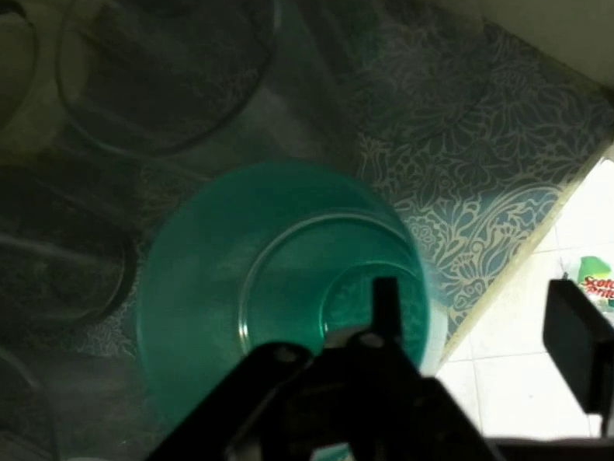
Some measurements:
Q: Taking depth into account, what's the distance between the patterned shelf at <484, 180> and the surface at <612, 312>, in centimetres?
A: 37.4 centimeters
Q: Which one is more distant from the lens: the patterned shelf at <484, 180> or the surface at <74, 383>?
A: the patterned shelf at <484, 180>
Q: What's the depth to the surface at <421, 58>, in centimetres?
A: 29.9 centimeters
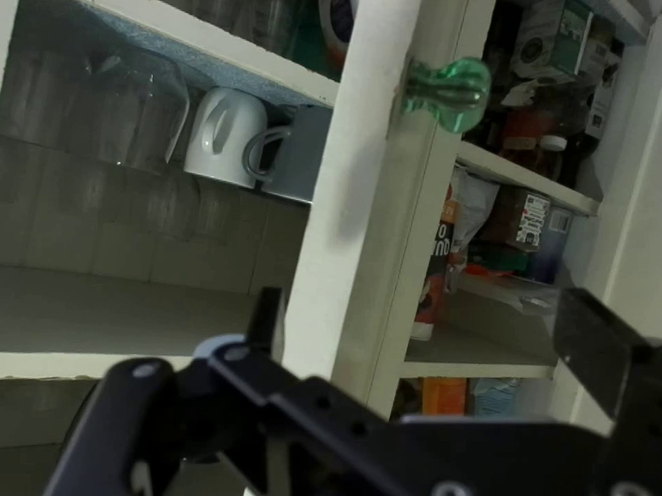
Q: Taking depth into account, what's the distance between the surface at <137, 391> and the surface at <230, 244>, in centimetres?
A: 71.0 centimeters
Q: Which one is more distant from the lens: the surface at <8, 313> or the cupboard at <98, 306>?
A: the cupboard at <98, 306>
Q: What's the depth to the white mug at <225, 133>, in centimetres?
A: 53.6 centimeters
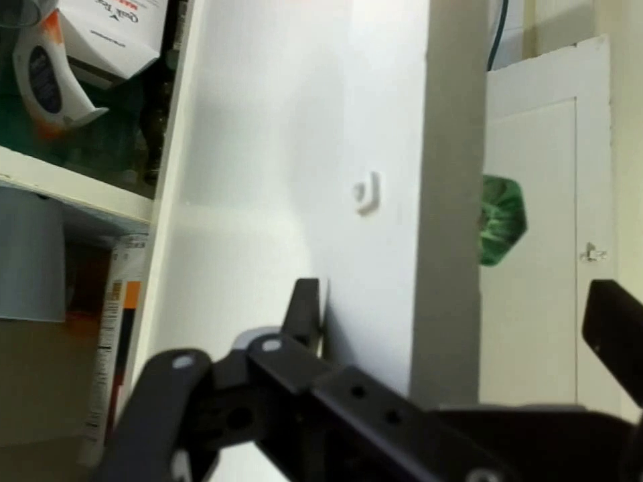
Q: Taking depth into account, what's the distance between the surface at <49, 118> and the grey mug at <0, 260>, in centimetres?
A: 19.5 centimeters
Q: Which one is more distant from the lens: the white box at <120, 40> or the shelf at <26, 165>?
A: the white box
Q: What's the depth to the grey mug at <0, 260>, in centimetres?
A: 39.2 centimeters
